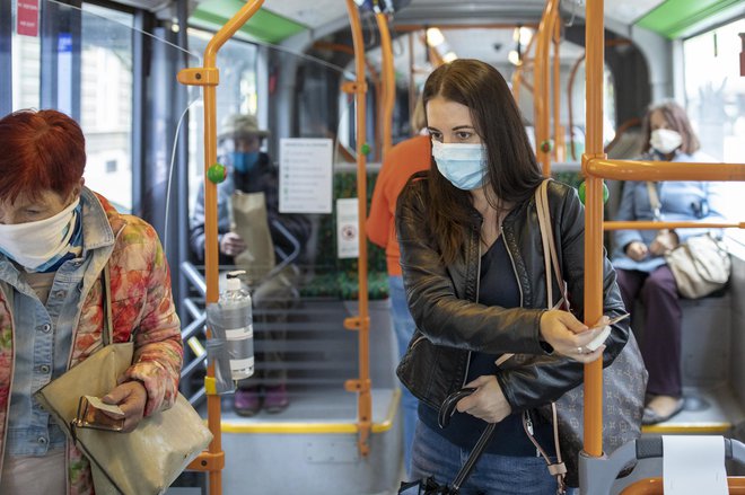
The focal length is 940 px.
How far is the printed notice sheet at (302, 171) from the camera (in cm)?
436.3
